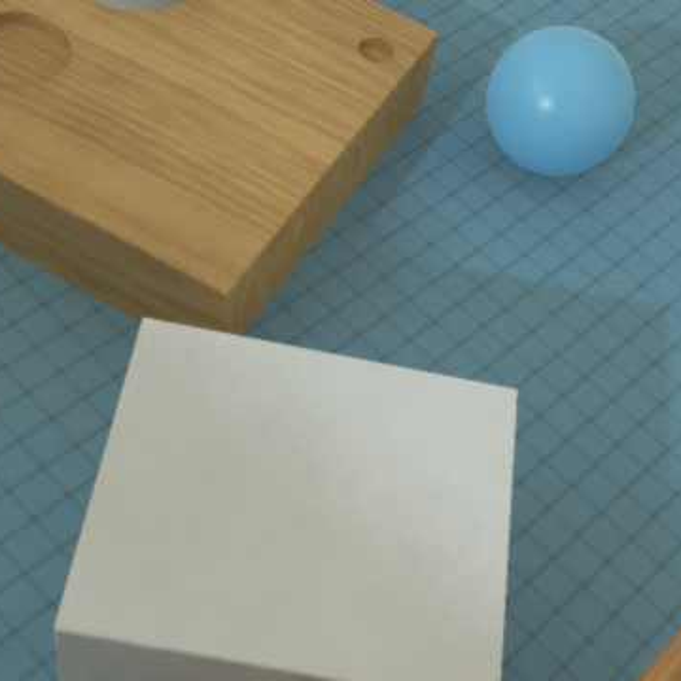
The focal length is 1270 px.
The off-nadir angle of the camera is 37°.
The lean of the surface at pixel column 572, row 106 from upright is 39°.
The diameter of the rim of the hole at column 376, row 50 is 1.2 centimeters.
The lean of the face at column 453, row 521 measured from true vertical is 90°.
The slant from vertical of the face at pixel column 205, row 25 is 90°.
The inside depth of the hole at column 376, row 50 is 0.3 centimeters.
